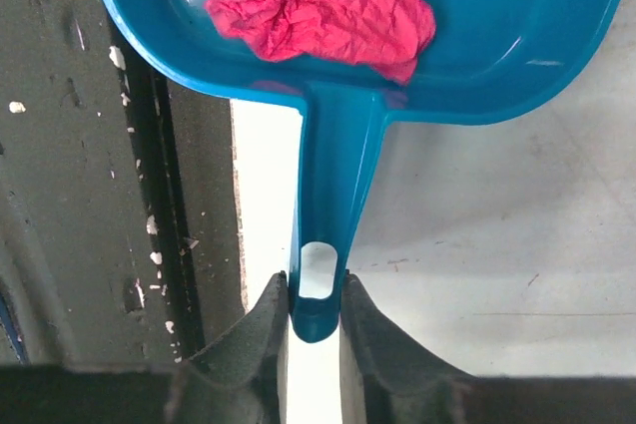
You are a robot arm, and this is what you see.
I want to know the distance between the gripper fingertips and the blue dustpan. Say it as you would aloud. nine centimetres
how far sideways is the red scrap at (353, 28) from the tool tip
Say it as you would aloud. right one centimetre
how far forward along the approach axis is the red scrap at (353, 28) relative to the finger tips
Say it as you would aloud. three centimetres
